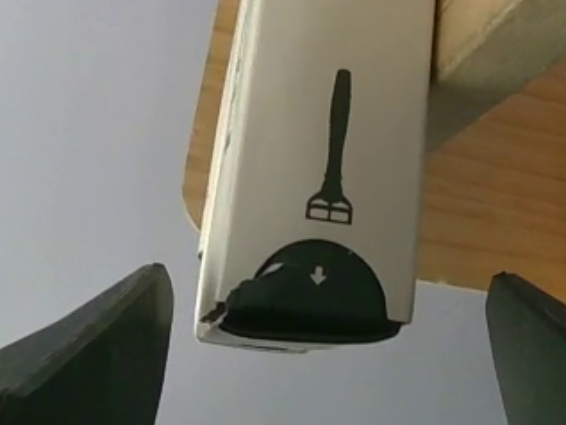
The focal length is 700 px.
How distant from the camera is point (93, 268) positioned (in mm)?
667

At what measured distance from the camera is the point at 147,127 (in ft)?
1.999

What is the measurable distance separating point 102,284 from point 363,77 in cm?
58.9

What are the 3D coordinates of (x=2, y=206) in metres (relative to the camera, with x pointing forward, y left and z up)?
(0.637, 0.248, 0.006)

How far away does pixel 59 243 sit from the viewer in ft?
2.148

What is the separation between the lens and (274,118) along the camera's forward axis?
0.395 feet

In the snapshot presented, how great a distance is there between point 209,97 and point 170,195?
24.2 centimetres

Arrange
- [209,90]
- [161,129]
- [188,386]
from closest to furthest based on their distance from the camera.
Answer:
[209,90] < [161,129] < [188,386]

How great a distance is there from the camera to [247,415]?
745 millimetres

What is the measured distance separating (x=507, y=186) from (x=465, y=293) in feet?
0.936

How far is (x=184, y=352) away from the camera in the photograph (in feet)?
2.329

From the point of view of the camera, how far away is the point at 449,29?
0.399 ft

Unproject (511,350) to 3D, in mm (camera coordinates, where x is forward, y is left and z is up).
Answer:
(114, -38, -23)

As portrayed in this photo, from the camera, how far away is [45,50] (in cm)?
58.0

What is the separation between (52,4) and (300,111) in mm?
504

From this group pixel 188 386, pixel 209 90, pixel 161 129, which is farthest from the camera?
pixel 188 386

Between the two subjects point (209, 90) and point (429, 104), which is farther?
point (209, 90)

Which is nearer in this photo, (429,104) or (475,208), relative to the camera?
(429,104)

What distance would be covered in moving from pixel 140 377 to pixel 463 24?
0.080 metres

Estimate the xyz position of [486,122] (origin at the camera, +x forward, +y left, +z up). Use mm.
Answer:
(431, -128, 57)

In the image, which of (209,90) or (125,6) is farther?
(125,6)

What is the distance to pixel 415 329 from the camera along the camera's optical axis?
706 millimetres

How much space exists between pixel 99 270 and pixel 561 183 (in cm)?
42.7
